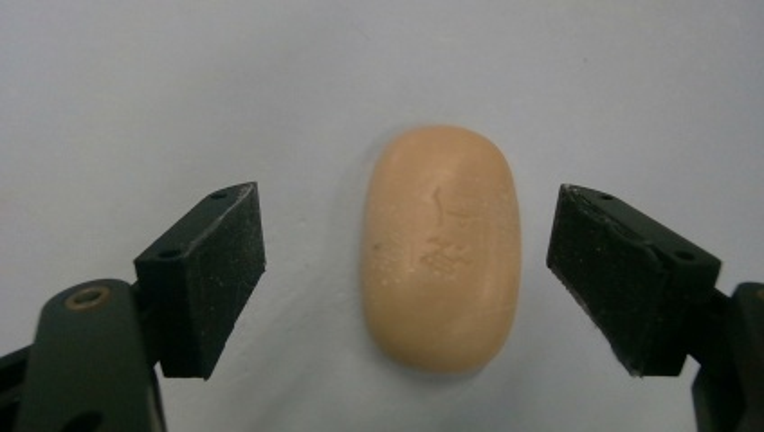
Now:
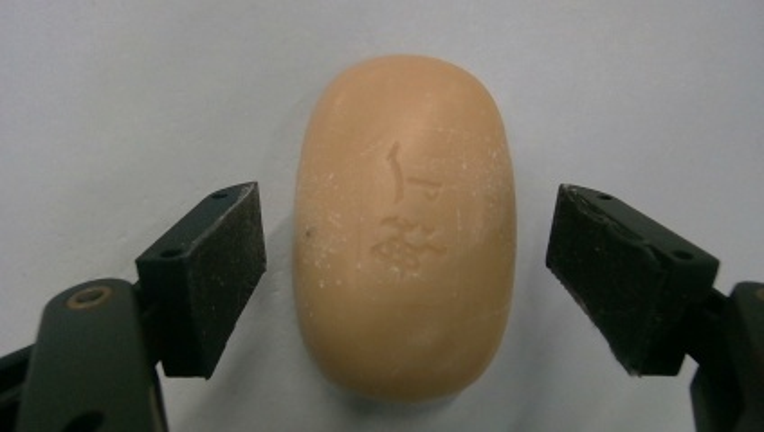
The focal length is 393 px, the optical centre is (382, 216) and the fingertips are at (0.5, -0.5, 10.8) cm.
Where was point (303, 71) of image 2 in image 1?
[364, 130]
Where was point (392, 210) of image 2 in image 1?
[435, 232]
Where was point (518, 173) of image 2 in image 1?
[522, 211]
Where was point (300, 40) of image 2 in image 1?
[362, 108]
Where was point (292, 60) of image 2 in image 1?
[356, 122]
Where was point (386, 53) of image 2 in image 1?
[426, 121]
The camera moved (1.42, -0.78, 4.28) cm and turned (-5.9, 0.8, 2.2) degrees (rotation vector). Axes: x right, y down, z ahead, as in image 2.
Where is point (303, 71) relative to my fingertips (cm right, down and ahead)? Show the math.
In image 1: (364, 130)
Lens distortion: small
Corrected for the turn = (364, 130) rotated by (5.9, -0.8, -2.2) degrees = (354, 87)
Parallax in x = 354 − 303 = 51 px
Pixels from centre = 354 − 382 = -28 px
Depth = (focal length × move right − pixels from centre × move ahead) ÷ parallax = (393 × 1.42 − (-28) × 4.28) ÷ 51 = (558.06 − (-119.84)) ÷ 51 = 677.9 ÷ 51 = 13.3 cm
Right of the camera = (x − centre x) × depth ÷ focal length = (303 − 382) × 13.3 ÷ 393 = -2.7 cm
Down from the camera = (y − centre y) × depth ÷ focal length = (71 − 216) × 13.3 ÷ 393 = -4.9 cm
From the fingertips = (right, down, depth) − fingertips = (-2.7, -4.9, 13.3) − (0.5, -0.5, 10.8) = (-3.2, -4.4, 2.5) cm
Is that point where the fingertips would close? no
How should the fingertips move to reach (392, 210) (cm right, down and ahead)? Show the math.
In image 1: (435, 232)
Lens distortion: small
Corrected for the turn = (435, 232) rotated by (5.9, -0.8, -2.2) degrees = (429, 190)
Parallax in x = 429 − 392 = 37 px
Pixels from centre = 429 − 382 = 47 px
Depth = (focal length × move right − pixels from centre × move ahead) ÷ parallax = (393 × 1.42 − 47 × 4.28) ÷ 37 = (558.06 − 201.16) ÷ 37 = 356.9 ÷ 37 = 9.6 cm
Right of the camera = (x − centre x) × depth ÷ focal length = (392 − 382) × 9.6 ÷ 393 = 0.2 cm
Down from the camera = (y − centre y) × depth ÷ focal length = (210 − 216) × 9.6 ÷ 393 = -0.1 cm
From the fingertips = (right, down, depth) − fingertips = (0.2, -0.1, 9.6) − (0.5, -0.5, 10.8) = (-0.3, 0.4, -1.2) cm
Is that point where the fingertips would close? yes
